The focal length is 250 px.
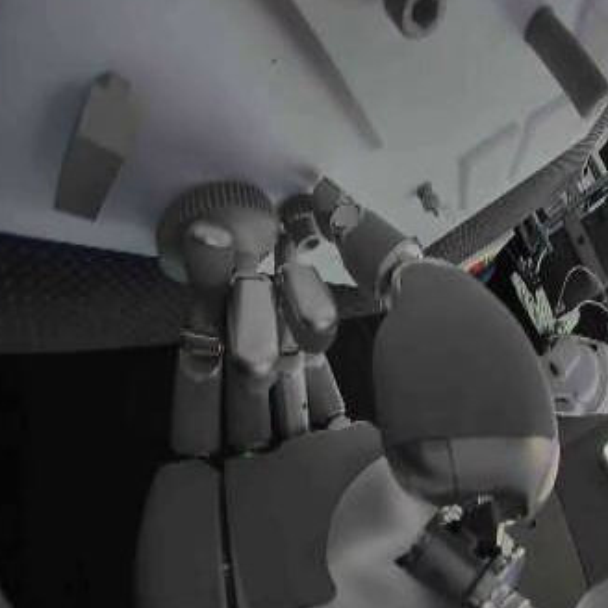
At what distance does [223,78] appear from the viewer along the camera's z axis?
63mm

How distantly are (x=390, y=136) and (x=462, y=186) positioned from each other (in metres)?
0.127

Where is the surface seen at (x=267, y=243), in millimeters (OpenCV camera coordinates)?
(-19, -24, 127)

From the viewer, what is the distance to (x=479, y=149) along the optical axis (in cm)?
13.3

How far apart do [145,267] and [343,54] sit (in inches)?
5.26

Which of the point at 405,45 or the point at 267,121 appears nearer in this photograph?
the point at 405,45

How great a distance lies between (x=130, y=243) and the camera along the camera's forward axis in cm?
10.7

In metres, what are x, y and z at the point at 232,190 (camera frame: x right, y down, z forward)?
(-0.031, -0.038, 0.100)

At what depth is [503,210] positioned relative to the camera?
1.070ft

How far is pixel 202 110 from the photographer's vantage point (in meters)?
0.069

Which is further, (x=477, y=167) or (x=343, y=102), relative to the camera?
(x=477, y=167)

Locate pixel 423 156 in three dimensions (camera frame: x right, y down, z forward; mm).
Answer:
(70, -72, 128)

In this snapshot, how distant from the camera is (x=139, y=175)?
79mm

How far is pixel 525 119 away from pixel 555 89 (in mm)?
30

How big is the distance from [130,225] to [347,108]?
0.335ft

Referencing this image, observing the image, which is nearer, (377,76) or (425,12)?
(425,12)

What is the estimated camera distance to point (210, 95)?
2.59 inches

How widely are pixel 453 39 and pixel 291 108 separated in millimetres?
63

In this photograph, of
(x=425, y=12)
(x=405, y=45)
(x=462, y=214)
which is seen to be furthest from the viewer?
(x=462, y=214)

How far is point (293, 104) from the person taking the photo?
79 millimetres

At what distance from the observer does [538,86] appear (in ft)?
0.272

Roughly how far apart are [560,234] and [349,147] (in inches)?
56.66

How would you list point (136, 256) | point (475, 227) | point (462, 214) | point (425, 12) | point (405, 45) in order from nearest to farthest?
point (425, 12)
point (405, 45)
point (136, 256)
point (462, 214)
point (475, 227)
